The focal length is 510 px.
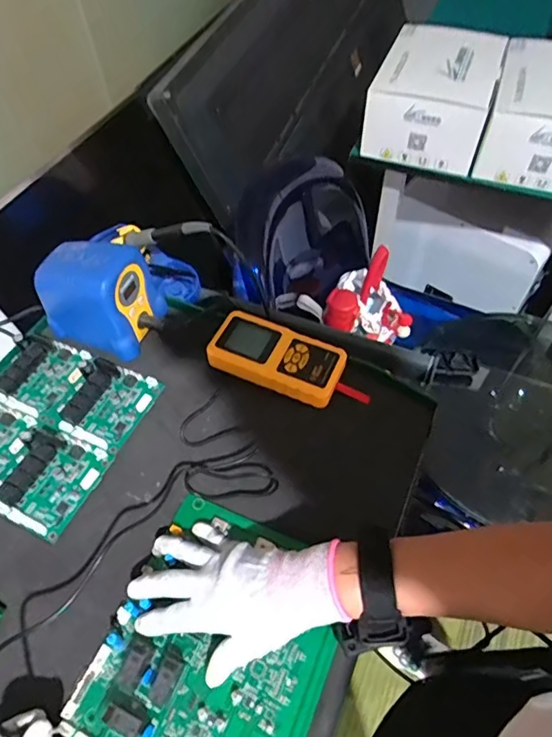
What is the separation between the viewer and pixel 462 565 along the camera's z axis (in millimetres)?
332

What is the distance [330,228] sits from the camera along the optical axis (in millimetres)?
1040

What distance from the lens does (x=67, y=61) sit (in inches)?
41.64

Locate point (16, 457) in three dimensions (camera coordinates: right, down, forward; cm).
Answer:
(-25.8, 8.8, 50.5)

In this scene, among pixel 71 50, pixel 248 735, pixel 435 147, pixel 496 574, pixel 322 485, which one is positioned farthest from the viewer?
pixel 71 50

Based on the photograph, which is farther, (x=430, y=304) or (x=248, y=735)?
(x=430, y=304)

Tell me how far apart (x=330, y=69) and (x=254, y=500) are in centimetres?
127.5

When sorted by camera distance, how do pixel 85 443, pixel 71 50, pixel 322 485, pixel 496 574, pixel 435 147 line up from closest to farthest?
1. pixel 496 574
2. pixel 85 443
3. pixel 322 485
4. pixel 435 147
5. pixel 71 50

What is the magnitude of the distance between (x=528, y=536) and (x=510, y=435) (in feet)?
2.271

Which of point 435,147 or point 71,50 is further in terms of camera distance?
point 71,50

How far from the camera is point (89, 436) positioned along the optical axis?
51.9 centimetres

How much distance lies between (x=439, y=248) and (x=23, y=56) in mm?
990

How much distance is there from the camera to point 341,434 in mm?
557

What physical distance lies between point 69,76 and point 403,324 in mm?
874

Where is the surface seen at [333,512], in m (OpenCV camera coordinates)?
(0.065, 0.162, 0.571)

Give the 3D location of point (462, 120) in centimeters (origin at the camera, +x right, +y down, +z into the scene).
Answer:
(31.4, -41.9, 85.6)

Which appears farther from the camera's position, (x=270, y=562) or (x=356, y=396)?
(x=356, y=396)

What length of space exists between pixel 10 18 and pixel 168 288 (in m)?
0.777

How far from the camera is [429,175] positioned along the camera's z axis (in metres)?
0.958

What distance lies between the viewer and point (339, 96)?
4.408 feet

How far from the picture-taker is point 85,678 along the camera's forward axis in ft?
1.296

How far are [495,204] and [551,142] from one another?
0.589 feet

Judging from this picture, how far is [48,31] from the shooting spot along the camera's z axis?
3.343 ft
